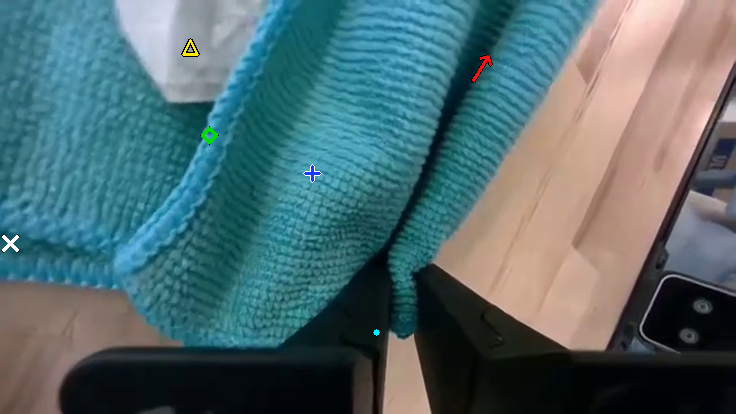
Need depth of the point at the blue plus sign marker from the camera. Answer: ~8.6 cm
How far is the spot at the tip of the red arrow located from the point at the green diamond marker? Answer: ~7.0 cm
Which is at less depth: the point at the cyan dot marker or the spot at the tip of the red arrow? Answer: The point at the cyan dot marker
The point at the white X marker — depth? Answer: ~6.5 cm
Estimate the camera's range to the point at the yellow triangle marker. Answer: ~7.2 cm
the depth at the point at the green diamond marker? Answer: ~7.6 cm
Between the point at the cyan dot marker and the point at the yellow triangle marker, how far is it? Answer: ~6.4 cm
